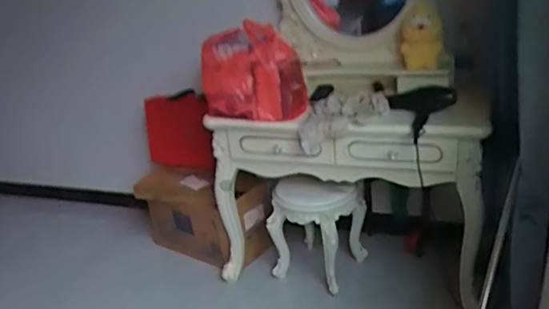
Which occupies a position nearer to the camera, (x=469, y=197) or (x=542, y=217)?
(x=542, y=217)

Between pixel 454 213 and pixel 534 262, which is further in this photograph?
pixel 454 213

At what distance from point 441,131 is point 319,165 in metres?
0.458

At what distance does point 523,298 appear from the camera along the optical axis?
5.345 feet

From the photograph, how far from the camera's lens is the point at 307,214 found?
6.808 ft

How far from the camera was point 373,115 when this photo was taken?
179.1 cm

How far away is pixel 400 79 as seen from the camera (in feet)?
6.684

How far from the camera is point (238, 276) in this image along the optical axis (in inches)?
87.33

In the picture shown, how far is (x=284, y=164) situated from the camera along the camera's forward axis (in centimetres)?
194.6

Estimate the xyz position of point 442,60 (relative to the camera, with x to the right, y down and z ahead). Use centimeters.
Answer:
(62.5, -34.9, 195.8)

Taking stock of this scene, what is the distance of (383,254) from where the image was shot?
2.317 metres

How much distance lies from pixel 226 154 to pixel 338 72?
55.7cm

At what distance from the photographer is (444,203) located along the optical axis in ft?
7.191

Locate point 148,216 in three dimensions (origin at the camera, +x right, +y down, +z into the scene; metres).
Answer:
(-0.574, 0.282, 2.404)

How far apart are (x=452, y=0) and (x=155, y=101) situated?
1.248 meters

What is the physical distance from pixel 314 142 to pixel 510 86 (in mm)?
668

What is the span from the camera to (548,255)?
5.021 feet

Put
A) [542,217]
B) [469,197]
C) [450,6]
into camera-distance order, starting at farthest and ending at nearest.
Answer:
[450,6], [469,197], [542,217]

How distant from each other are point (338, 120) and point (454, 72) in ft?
1.855

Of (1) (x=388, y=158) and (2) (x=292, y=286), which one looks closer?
(1) (x=388, y=158)

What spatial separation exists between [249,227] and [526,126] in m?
1.266

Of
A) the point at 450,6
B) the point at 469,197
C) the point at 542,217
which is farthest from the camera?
the point at 450,6

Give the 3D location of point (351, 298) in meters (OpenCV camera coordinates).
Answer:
(0.307, 0.572, 2.101)
